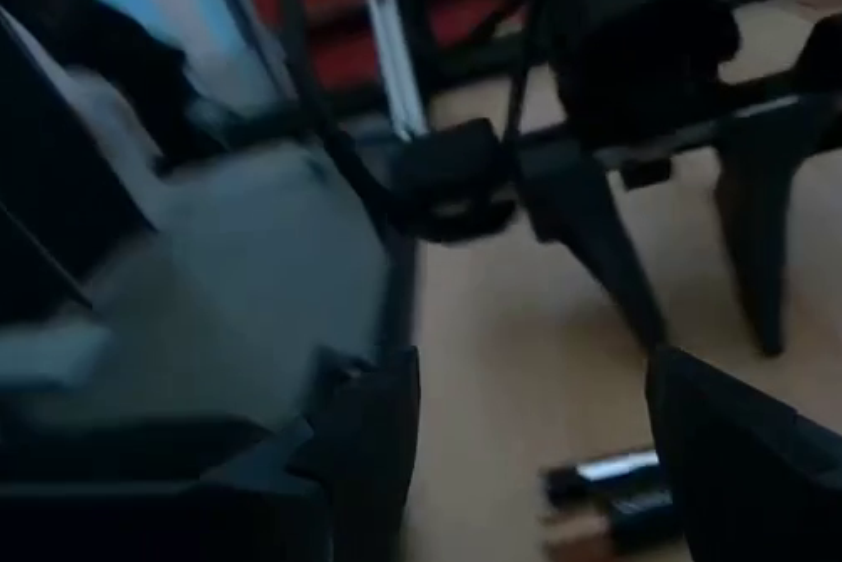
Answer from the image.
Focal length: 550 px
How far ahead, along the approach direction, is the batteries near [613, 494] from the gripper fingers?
Roughly 0.021 m.
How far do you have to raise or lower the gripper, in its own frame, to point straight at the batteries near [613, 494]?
0.051 m down.
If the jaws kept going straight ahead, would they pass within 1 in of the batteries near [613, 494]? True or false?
False
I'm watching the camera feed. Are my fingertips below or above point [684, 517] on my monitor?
Above.
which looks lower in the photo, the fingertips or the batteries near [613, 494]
The batteries near [613, 494].
